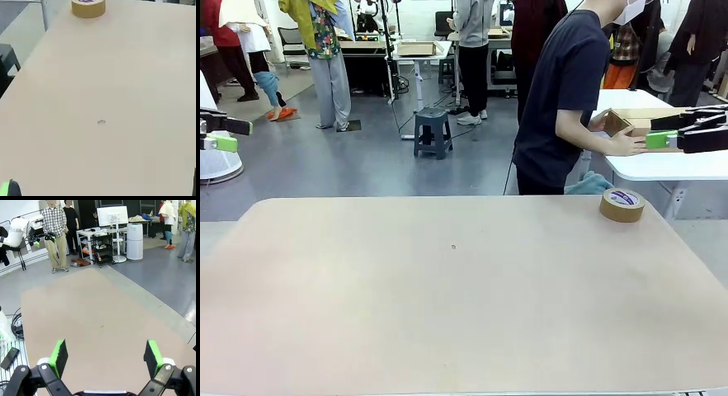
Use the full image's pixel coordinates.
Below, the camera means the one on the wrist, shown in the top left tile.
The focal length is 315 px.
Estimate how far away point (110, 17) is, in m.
0.97
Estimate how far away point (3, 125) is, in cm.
63.7
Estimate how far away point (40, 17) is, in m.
2.93
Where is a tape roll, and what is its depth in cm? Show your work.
Location: (88, 4)
Edges: (71, 6), (105, 6)
Apparent span = 105 - 71 = 34 px
True span: about 10.4 cm
Distance = focal length * true span / apparent span = 315 * 10.4 / 34 = 96.4 cm
